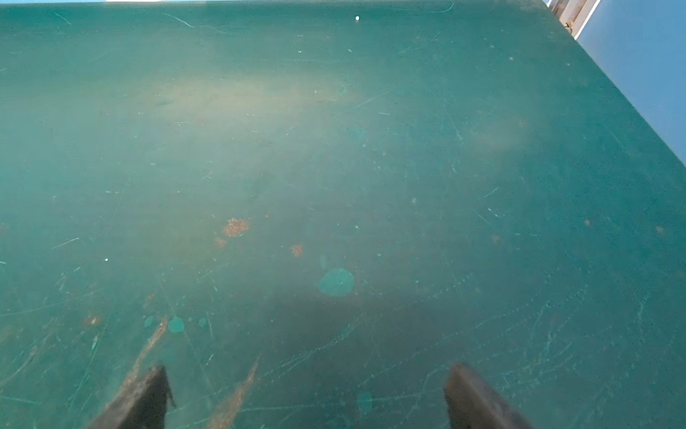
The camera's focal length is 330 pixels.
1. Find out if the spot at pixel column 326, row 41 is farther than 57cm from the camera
no
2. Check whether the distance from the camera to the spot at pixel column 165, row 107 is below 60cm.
yes
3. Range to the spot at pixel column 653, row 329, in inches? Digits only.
7.2
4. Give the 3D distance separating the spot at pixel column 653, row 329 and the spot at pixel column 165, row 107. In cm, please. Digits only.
32.6
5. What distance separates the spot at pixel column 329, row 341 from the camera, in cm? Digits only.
16.5
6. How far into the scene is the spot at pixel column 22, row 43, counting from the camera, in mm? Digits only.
283
